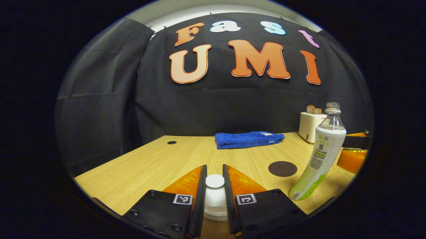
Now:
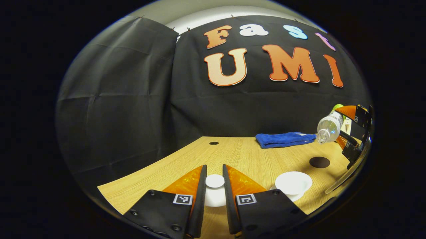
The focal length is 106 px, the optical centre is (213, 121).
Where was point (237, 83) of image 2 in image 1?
[197, 80]
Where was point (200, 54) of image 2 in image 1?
[167, 51]
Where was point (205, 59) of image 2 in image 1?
[170, 56]
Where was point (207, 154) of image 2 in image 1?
[159, 154]
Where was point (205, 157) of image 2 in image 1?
[156, 157]
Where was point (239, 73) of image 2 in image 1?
[200, 70]
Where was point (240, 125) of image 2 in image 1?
[199, 124]
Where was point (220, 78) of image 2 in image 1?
[181, 75]
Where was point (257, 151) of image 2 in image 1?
[212, 152]
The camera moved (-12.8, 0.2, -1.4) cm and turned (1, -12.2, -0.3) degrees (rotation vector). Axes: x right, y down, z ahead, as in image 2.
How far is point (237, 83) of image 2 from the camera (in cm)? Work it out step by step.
Same point in image 1: (197, 80)
Lens distortion: too large to triangulate
Estimated depth ≈ 66.6 cm
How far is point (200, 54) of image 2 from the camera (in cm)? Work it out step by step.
Same point in image 1: (167, 51)
Lens distortion: too large to triangulate
Estimated depth ≈ 74.1 cm
